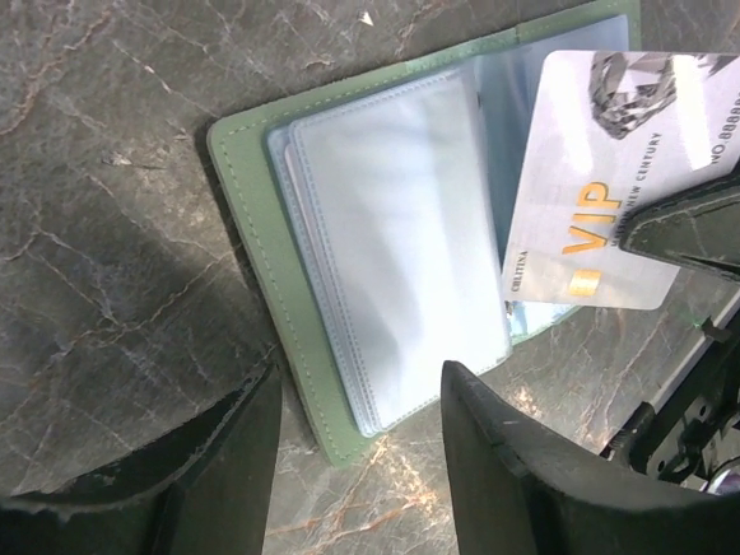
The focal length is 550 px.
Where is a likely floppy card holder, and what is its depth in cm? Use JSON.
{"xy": [395, 155], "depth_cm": 14.8}
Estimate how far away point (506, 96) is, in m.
0.168
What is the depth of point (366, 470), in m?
0.181
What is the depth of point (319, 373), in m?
0.161
